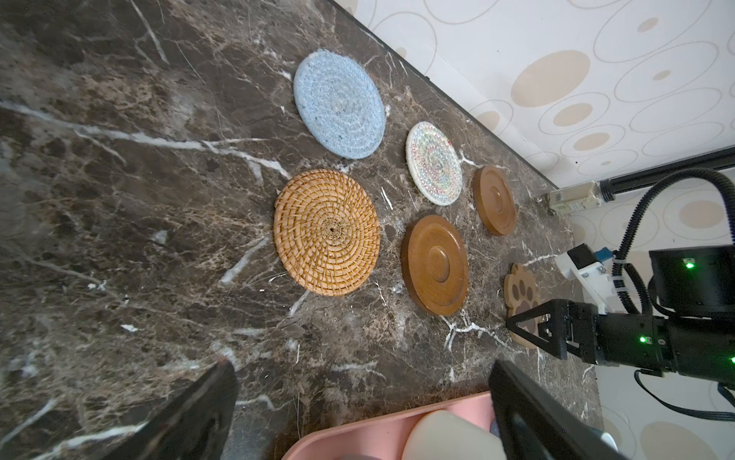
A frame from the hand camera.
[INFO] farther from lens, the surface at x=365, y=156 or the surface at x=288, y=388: The surface at x=365, y=156.
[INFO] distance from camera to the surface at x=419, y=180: 0.31 metres.
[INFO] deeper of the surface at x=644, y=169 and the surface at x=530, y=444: The surface at x=644, y=169.
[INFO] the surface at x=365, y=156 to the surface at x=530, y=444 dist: 0.24 metres.
